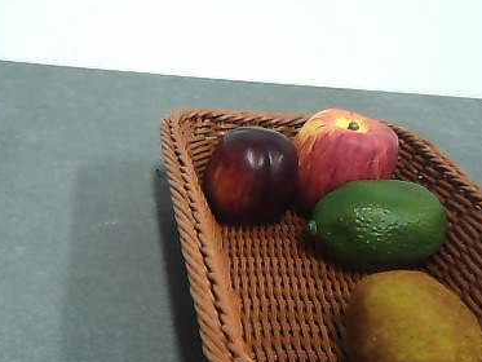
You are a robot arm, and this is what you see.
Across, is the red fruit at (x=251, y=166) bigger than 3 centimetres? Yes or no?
Yes.
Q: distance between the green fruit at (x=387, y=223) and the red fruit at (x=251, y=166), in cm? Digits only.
8.8
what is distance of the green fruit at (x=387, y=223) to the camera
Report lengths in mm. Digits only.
338
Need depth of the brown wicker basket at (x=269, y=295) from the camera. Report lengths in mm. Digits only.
335
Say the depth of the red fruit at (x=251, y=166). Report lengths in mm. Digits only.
370
